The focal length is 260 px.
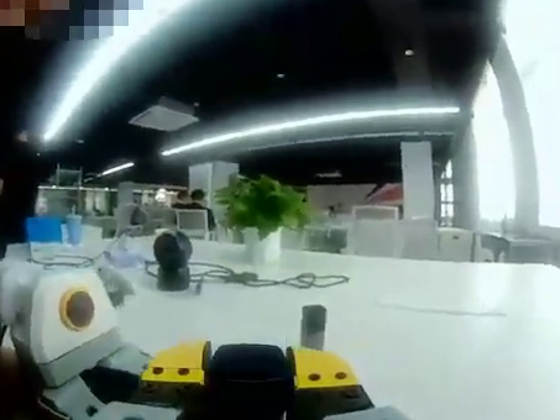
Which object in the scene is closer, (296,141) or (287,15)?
(287,15)

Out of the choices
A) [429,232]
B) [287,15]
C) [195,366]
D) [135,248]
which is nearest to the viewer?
[195,366]

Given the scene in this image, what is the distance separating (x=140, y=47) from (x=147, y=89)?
2.876 ft

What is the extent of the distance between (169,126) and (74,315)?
4.23m

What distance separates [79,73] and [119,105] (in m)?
1.05

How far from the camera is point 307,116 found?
3.84m

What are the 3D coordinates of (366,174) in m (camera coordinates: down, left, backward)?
(-0.662, -1.621, -4.716)

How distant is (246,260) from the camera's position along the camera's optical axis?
96.0 centimetres

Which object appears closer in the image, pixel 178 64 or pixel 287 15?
pixel 287 15

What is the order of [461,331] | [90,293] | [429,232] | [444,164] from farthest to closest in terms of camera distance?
[444,164], [429,232], [461,331], [90,293]

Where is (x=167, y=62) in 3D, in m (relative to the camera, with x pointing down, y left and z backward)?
(-1.663, 1.207, -2.395)

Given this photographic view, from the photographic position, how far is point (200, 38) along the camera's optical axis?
209.2 centimetres

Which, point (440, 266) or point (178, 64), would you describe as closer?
point (440, 266)

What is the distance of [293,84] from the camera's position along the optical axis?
9.945ft

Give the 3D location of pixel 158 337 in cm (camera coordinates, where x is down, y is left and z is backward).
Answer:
(18.8, 17.5, -32.3)

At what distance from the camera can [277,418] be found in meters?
0.08

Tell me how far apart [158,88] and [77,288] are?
351.6cm

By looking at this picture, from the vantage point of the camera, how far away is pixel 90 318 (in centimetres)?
12.3

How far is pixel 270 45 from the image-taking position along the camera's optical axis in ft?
7.46

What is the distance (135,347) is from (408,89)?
143.23 inches

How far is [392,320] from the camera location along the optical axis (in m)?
0.40

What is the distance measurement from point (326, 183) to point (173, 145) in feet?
9.83

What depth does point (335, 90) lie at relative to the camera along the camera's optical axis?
3122mm
